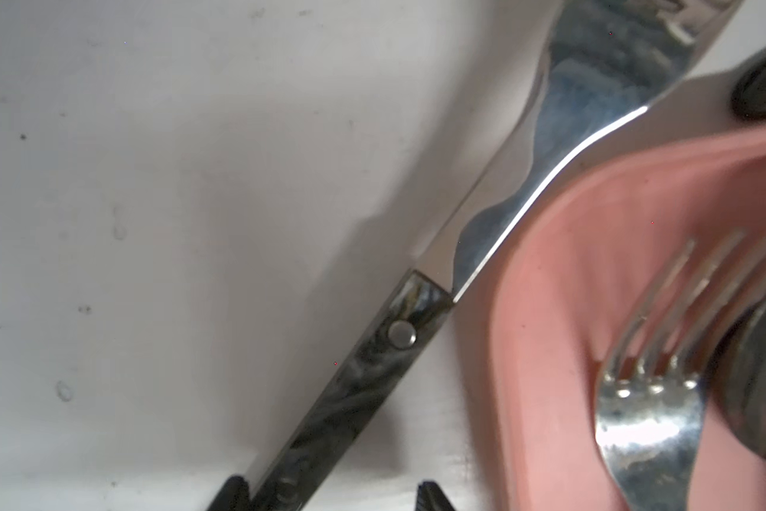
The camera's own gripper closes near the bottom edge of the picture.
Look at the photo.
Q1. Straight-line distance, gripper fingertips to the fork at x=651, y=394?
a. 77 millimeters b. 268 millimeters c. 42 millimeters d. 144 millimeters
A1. a. 77 millimeters

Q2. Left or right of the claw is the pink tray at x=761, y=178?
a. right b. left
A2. a. right

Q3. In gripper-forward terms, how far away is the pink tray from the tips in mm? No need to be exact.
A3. 18 millimeters

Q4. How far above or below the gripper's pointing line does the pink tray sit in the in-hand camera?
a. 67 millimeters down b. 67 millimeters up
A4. b. 67 millimeters up

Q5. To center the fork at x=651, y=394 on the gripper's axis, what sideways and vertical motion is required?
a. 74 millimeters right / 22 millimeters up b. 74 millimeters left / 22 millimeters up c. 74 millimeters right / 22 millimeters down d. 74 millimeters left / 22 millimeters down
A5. a. 74 millimeters right / 22 millimeters up

